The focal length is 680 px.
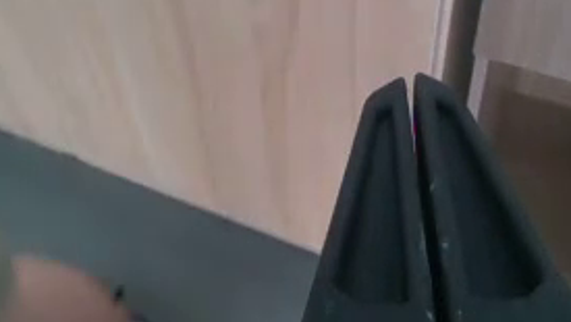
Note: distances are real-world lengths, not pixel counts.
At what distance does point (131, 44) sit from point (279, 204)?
31.2cm

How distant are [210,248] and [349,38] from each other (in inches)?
23.82

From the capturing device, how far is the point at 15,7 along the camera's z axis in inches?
36.81

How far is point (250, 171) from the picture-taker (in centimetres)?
97.7

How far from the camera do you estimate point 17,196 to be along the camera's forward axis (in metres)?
1.30

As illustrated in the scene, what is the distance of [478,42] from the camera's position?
64.6 centimetres

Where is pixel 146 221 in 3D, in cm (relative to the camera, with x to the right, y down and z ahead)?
(-24.3, 10.7, 124.0)

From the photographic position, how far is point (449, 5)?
61.5 cm

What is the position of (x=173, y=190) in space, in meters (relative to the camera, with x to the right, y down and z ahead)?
(-0.177, 0.047, 1.123)

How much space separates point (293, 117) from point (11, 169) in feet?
2.39

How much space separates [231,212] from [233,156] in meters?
0.16

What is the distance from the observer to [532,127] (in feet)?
3.73

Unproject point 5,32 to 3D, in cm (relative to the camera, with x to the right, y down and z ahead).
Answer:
(-39.6, -18.4, 99.5)

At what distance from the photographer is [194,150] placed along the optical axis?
39.47 inches

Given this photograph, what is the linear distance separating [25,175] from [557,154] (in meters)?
0.96

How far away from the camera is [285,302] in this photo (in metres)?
1.12

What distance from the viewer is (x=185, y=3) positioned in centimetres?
76.3
